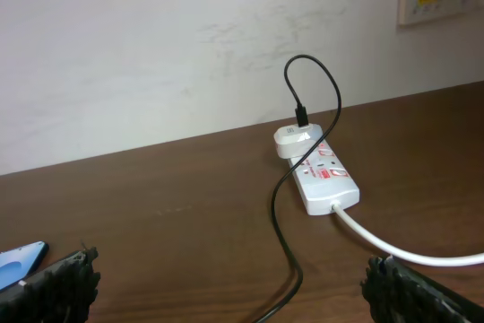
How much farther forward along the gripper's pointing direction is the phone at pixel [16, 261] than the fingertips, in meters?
Estimated 0.214 meters.
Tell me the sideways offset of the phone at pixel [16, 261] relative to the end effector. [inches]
Around 11.2 inches to the left.
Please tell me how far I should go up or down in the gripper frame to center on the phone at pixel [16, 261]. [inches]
Move 8.0 inches down.
